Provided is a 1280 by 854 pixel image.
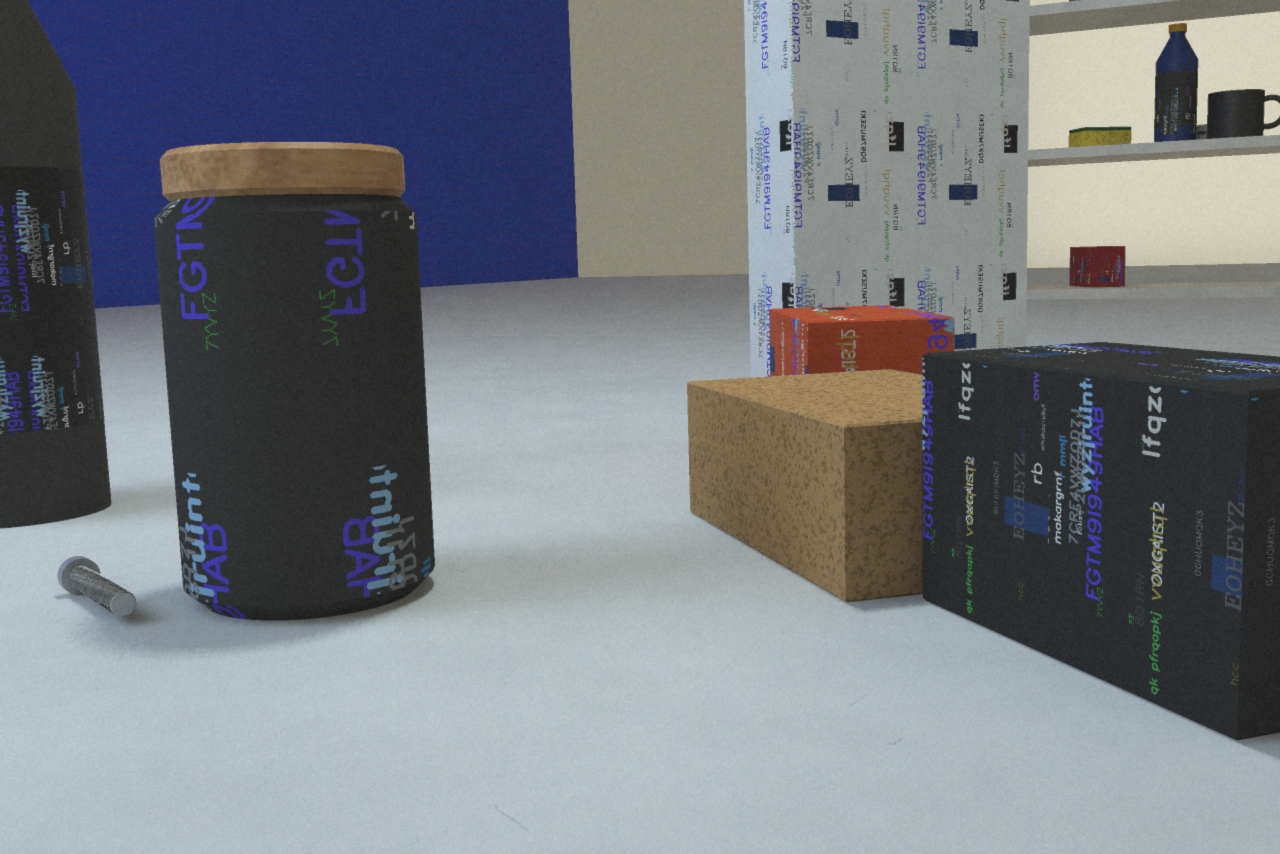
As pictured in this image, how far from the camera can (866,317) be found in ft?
1.933

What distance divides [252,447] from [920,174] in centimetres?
58.3

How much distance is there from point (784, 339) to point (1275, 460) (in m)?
0.385

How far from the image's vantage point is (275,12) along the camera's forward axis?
397.9 centimetres

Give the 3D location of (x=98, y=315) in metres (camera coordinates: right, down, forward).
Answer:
(-1.226, -0.252, 2.917)

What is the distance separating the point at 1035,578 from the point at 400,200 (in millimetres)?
221

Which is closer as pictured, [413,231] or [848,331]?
[413,231]

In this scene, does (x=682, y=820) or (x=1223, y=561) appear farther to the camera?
(x=1223, y=561)

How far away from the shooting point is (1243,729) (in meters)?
0.275

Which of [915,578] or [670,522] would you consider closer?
[915,578]

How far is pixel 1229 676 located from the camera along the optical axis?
0.276m

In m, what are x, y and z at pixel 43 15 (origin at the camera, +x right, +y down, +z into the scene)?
(-1.502, -1.036, 3.244)

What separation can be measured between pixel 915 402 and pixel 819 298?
1.293 ft

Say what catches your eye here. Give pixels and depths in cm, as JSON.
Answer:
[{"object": "jar", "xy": [294, 377], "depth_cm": 37.6}, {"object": "box", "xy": [1114, 516], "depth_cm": 30.6}]

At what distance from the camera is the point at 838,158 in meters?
0.815

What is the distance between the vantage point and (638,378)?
3.610 ft

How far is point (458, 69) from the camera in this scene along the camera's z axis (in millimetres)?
4858

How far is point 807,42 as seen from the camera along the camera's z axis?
0.794m
